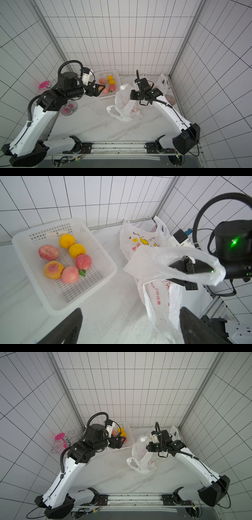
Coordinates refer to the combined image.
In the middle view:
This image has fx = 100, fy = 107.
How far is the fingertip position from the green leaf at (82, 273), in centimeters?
38.5 cm.

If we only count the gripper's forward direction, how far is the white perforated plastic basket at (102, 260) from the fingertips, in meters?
0.356 m.

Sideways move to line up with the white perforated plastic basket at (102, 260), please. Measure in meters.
0.115 m left.

